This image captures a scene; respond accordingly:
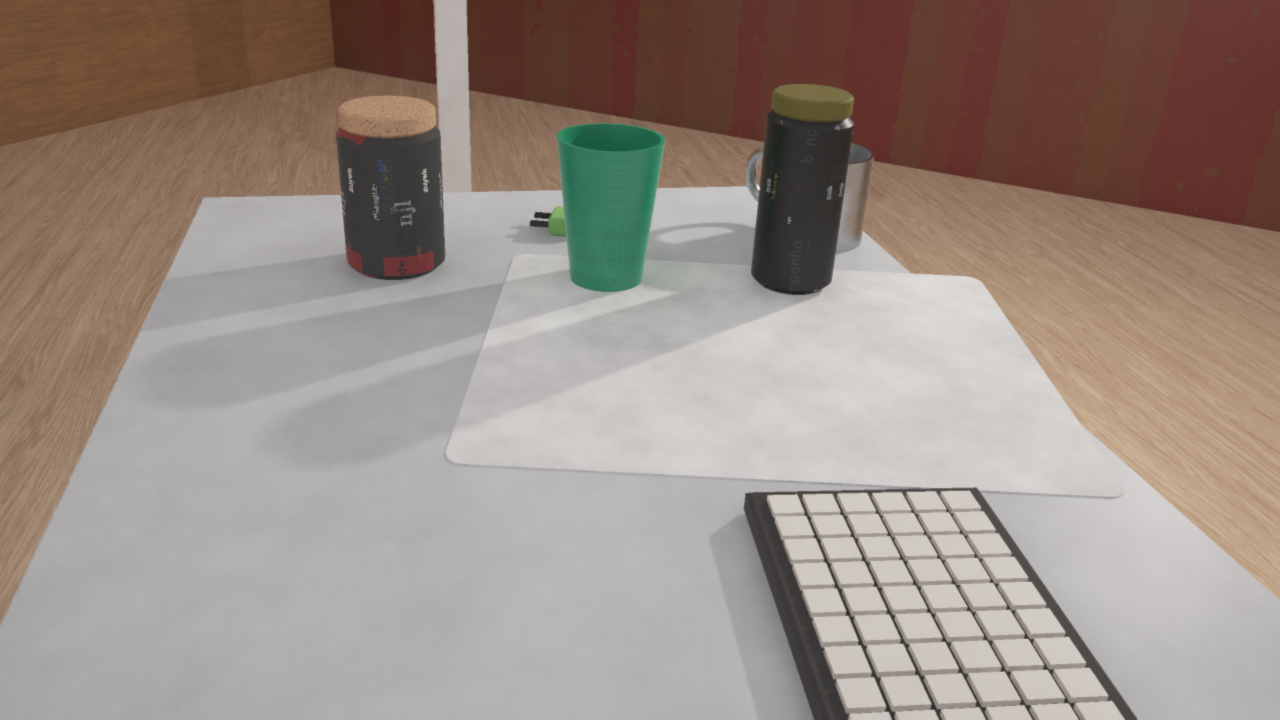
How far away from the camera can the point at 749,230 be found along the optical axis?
96.4cm

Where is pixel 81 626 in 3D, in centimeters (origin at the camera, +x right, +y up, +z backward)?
(-24.7, -11.8, -46.4)

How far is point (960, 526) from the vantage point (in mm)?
538

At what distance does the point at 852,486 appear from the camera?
1.946 feet

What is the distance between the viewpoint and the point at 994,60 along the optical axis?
135.26 inches

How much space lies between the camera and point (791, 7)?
366.9 centimetres

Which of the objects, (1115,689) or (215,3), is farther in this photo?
(215,3)

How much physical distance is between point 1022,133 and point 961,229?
23.24 inches

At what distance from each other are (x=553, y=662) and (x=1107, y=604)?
0.890 feet

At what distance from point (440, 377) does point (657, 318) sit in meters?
0.177

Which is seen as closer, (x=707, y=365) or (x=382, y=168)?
(x=707, y=365)

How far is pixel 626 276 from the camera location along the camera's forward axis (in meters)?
0.818

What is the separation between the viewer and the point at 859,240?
937 mm

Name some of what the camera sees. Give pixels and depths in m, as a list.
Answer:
- jar (802, 188): 0.787 m

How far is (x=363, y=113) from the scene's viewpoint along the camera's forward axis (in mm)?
772

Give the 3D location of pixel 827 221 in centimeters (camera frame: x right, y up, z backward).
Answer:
(14.4, 10.6, -80.4)

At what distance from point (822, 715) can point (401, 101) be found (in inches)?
22.72

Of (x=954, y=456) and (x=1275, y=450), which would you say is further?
(x=1275, y=450)
